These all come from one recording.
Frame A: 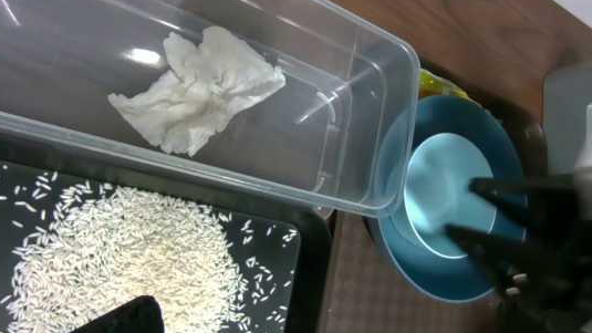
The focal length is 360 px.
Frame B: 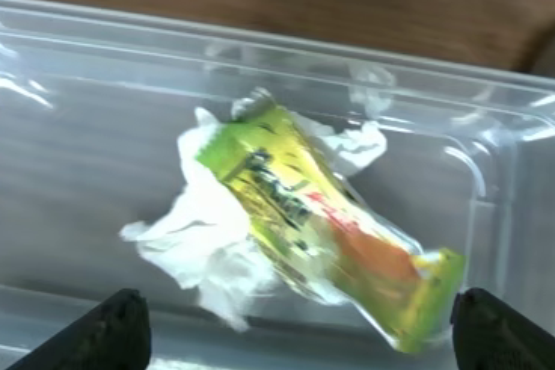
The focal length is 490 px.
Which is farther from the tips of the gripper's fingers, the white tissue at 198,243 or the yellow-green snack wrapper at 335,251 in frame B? the white tissue
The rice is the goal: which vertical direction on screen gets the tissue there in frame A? down
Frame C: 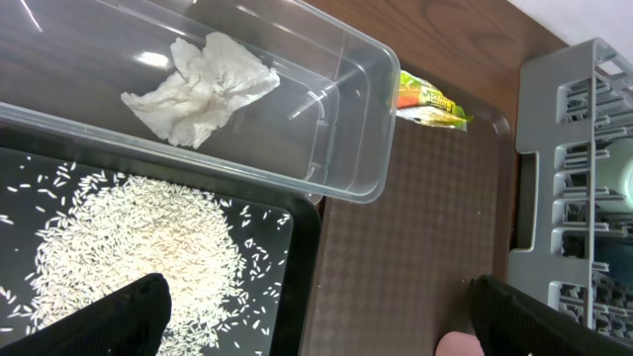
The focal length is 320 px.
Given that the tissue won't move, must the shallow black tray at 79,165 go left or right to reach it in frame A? right
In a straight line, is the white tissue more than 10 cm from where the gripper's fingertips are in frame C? yes
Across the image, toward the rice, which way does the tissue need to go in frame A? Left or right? left
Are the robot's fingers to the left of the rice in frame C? no
